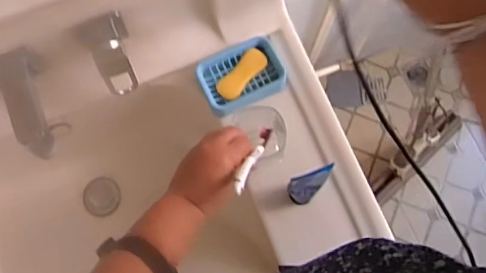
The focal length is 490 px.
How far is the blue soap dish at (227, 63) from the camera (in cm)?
73.1
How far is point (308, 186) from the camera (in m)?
0.621
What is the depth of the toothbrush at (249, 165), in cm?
59.0
